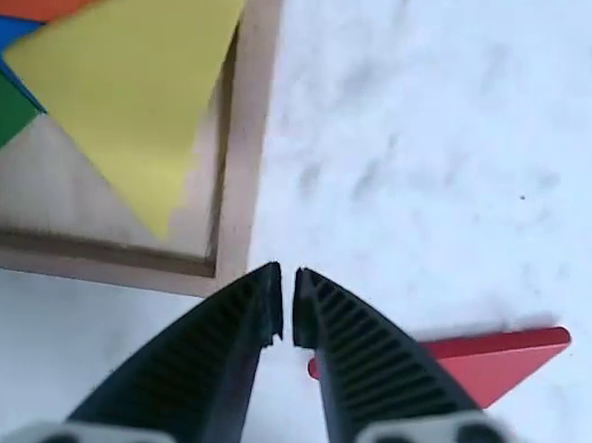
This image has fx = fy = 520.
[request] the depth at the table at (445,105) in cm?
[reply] 15.2
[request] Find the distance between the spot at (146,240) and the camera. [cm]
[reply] 18.2
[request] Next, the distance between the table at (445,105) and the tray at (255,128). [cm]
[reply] 5.6
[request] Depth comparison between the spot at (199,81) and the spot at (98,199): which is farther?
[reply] spot at (98,199)
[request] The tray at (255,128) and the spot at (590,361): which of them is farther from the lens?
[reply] spot at (590,361)
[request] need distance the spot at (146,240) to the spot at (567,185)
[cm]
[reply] 14.0
